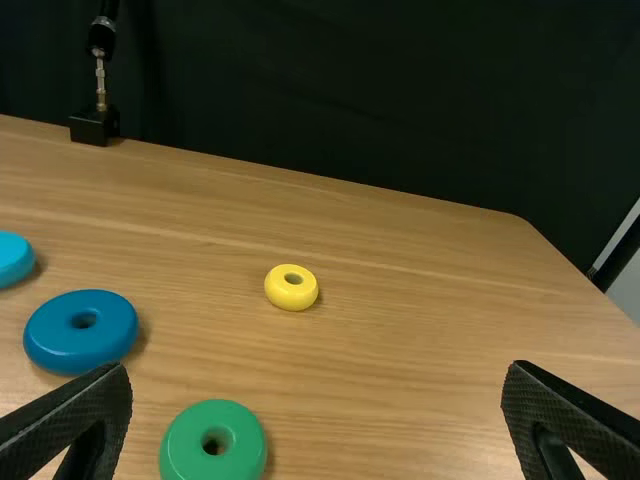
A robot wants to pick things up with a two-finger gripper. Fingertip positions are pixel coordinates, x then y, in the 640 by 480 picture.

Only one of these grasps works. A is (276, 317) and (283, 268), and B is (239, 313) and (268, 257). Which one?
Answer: A

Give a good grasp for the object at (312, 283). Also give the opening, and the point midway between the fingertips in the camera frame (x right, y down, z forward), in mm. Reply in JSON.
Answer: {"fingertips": [[252, 283], [326, 302]], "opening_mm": 69, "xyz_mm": [-22, 47, 354]}

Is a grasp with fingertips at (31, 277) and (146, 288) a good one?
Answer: No

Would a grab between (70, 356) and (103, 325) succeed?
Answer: No

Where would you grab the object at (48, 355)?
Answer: [[4, 354], [153, 326]]

